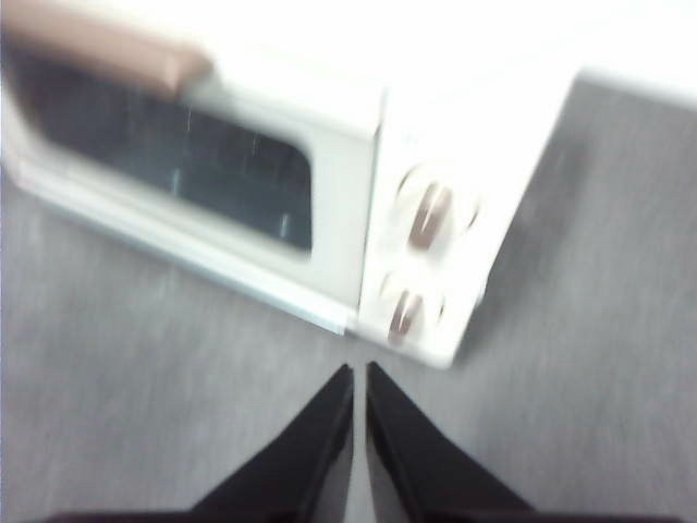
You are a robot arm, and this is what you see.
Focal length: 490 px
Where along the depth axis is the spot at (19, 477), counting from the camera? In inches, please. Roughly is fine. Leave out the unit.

11

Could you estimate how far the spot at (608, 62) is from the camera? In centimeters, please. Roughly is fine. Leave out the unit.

60

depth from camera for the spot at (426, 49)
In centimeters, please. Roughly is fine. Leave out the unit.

20

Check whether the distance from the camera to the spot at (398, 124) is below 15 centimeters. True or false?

false

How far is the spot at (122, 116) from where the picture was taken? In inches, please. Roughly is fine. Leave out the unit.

17

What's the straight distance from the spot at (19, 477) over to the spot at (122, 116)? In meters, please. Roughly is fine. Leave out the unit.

0.30

